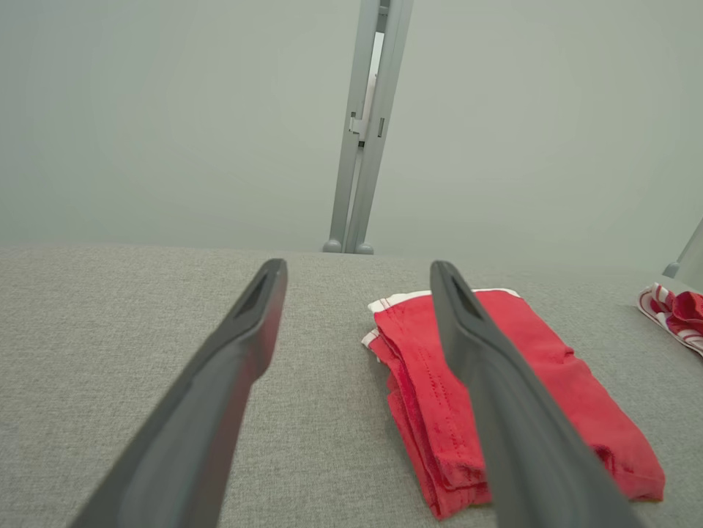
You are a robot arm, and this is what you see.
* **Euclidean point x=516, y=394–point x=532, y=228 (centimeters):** 87.8
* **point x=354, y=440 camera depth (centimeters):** 22.5
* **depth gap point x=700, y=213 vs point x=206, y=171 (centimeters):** 26.7
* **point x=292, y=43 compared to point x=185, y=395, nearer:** point x=185, y=395
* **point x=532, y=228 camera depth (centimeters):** 84.3
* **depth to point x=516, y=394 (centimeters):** 6.8
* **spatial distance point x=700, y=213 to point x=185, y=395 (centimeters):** 129.4
